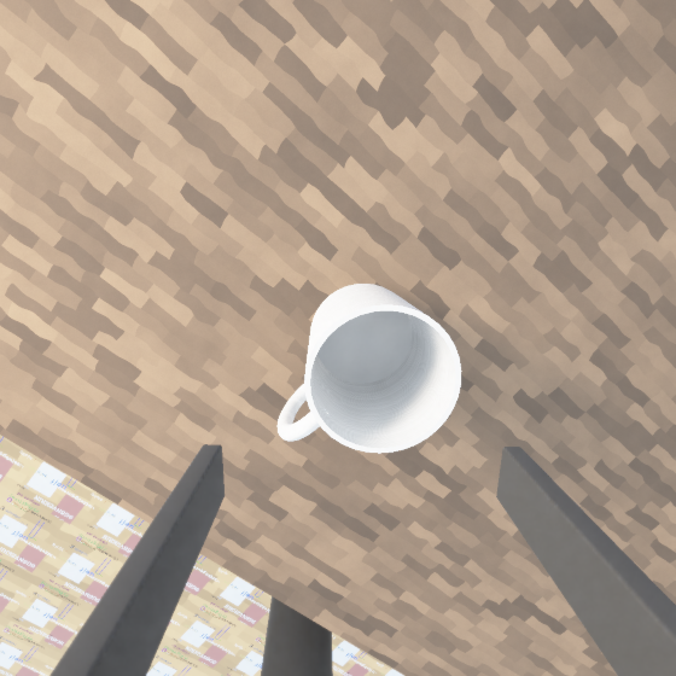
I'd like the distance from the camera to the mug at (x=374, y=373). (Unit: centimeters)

29.2

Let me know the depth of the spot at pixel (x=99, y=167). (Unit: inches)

9.9

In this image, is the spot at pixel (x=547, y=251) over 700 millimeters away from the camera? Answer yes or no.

no

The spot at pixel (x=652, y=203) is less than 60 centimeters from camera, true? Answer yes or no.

yes

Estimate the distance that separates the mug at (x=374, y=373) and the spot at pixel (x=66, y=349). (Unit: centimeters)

24.0

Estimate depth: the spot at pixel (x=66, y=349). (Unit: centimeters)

28.1

